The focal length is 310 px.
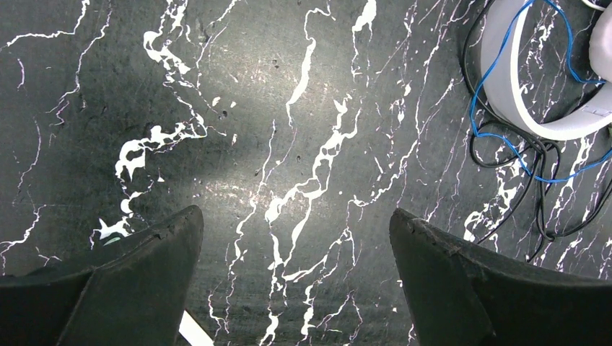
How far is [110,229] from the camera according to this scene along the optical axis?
20.8 cm

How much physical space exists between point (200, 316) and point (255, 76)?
0.624 ft

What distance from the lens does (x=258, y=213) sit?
24.2 cm

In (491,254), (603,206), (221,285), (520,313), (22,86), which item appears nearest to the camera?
(520,313)

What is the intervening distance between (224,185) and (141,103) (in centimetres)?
7.6

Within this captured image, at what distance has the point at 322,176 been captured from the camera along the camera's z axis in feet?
0.827

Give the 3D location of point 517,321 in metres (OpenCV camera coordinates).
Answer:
(0.044, 0.029, 0.062)

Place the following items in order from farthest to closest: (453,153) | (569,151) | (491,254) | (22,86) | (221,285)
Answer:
(569,151) > (453,153) > (221,285) > (22,86) > (491,254)

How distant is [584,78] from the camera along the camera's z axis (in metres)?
0.327

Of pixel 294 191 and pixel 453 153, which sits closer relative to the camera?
pixel 294 191

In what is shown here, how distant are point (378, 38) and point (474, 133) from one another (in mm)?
137

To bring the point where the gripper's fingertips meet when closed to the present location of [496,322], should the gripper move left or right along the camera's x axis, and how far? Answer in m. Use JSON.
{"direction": "right", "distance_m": 0.046}

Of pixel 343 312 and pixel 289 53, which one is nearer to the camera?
pixel 289 53

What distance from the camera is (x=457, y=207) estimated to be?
1.027 ft

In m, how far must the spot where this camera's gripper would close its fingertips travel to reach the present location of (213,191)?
0.097

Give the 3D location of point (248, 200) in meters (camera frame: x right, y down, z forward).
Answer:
(-0.039, 0.018, 0.236)

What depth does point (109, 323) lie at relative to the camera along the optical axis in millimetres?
76

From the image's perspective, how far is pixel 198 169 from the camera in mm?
218

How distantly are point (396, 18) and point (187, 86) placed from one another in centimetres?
16.4

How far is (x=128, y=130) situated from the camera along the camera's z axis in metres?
0.197

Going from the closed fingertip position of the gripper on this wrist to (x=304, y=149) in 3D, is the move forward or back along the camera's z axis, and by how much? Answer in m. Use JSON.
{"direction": "forward", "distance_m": 0.091}

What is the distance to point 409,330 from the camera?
33.7cm

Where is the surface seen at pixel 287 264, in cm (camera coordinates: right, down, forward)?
(-1.1, 7.5, 26.3)

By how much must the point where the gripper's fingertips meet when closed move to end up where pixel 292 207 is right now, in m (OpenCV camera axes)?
(-0.004, 0.008, 0.101)

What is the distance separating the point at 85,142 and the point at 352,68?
0.618ft

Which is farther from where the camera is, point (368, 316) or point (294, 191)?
point (368, 316)

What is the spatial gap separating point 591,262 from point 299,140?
0.473m
